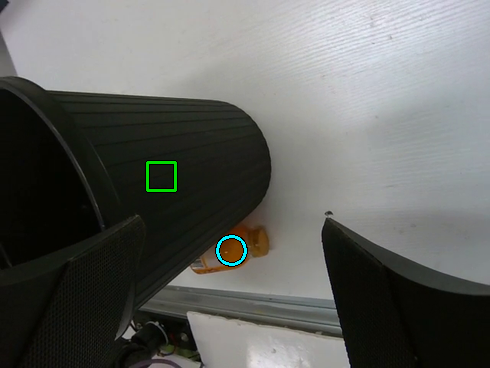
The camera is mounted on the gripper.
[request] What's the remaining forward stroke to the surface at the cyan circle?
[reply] 12.2 cm
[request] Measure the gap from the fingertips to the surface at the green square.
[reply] 10.7 cm
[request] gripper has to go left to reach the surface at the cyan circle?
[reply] yes
